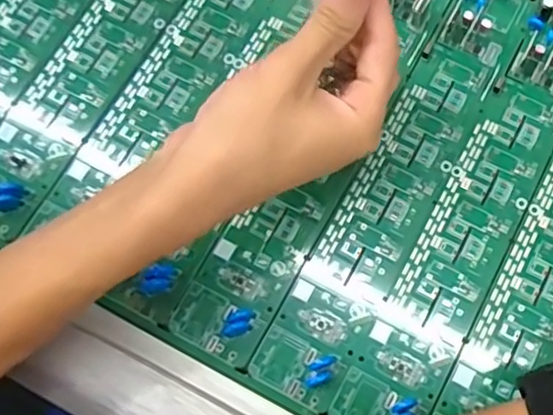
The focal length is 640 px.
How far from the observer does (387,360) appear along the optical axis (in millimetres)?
335

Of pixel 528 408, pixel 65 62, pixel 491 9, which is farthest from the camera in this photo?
pixel 65 62

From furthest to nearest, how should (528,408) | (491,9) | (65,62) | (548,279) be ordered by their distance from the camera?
1. (65,62)
2. (491,9)
3. (548,279)
4. (528,408)

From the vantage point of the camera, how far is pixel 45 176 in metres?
0.390

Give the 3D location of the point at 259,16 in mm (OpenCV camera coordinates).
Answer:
(-8, -117, 392)

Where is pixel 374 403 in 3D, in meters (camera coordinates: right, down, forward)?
(0.052, 0.100, 0.331)

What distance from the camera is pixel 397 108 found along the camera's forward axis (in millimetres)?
365

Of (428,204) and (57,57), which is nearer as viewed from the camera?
(428,204)

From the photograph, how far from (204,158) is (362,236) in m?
0.121

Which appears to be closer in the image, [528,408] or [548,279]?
[528,408]

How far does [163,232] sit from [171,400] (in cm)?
10.7

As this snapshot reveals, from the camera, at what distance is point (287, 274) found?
1.165ft

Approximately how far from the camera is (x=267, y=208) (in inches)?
14.24

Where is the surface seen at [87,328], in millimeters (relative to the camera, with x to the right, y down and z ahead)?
(-91, 60, 353)

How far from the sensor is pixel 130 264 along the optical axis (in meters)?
0.280

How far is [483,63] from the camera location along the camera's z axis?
36.2cm

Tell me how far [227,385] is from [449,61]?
0.717ft

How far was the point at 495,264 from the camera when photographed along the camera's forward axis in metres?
0.336

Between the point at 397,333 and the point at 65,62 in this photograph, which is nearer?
the point at 397,333

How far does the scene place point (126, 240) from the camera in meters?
0.273

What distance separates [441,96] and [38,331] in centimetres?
23.4

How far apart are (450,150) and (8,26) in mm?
277

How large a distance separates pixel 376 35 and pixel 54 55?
0.696 feet
